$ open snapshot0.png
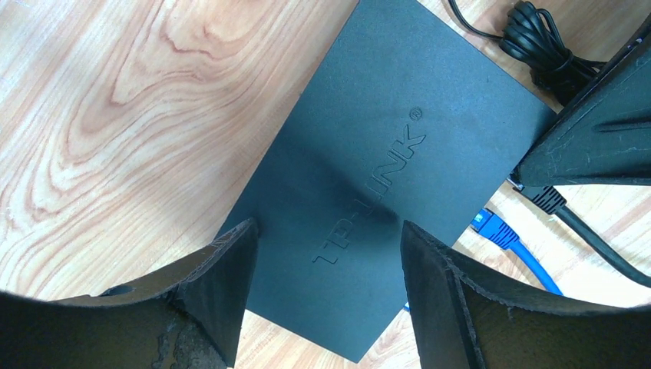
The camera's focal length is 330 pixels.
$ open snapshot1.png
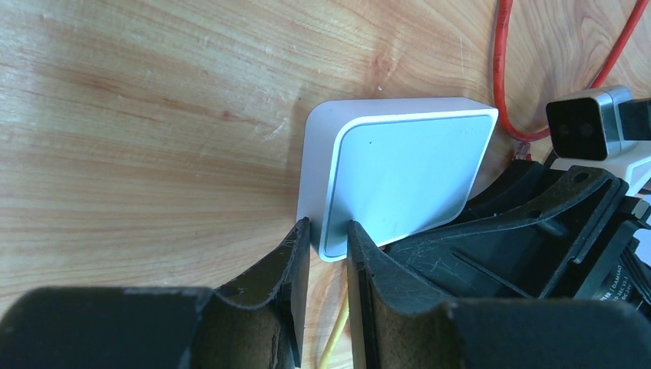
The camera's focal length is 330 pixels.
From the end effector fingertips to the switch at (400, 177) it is 0.040m.
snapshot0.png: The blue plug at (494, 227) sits 0.088m from the gripper's fingertips.
